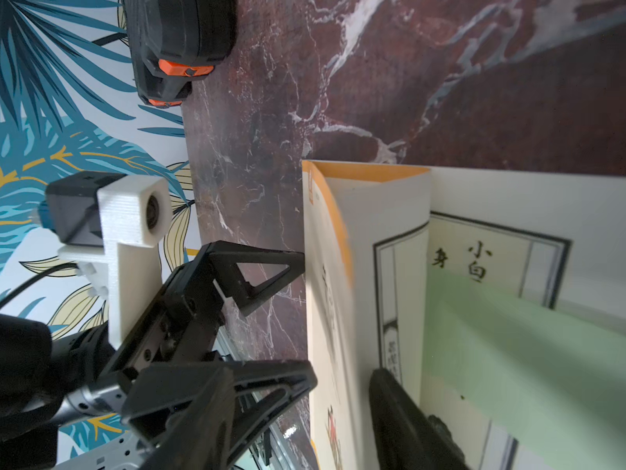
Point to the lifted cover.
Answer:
(377, 212)

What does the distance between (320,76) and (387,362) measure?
154mm

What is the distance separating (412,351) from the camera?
0.11 metres

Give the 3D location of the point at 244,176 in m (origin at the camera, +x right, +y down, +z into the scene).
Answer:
(-0.082, -0.065, 0.308)

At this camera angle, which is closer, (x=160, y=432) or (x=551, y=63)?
(x=551, y=63)

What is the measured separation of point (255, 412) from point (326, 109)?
6.50 inches

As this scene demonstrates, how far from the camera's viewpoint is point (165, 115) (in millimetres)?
595

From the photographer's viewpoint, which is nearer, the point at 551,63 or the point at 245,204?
the point at 551,63

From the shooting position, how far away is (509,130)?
0.302ft

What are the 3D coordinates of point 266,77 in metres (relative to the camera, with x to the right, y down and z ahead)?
(-0.040, -0.125, 0.222)

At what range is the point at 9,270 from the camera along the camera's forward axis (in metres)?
0.49

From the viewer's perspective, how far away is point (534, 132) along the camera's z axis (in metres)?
0.09

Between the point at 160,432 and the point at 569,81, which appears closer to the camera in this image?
the point at 569,81

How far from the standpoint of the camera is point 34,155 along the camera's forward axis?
48.1 cm

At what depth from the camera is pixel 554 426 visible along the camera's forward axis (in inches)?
3.77

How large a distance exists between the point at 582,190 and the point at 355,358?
8.3cm

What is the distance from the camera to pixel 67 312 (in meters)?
0.55

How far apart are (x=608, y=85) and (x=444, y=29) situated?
55 mm
